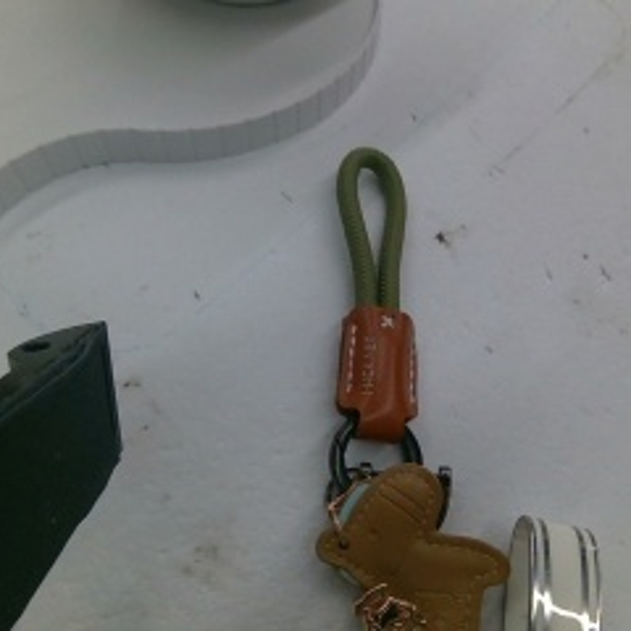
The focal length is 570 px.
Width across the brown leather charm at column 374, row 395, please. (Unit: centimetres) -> My estimate is 2.2 centimetres.
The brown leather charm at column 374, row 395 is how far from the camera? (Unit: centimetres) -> That's 16.0 centimetres.
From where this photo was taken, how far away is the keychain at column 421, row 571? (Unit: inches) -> 5.7 inches or so.
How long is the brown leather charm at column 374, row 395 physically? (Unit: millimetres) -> Roughly 39 millimetres at its longest.
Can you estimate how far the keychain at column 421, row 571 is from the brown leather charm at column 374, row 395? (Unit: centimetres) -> 4.7 centimetres or so.
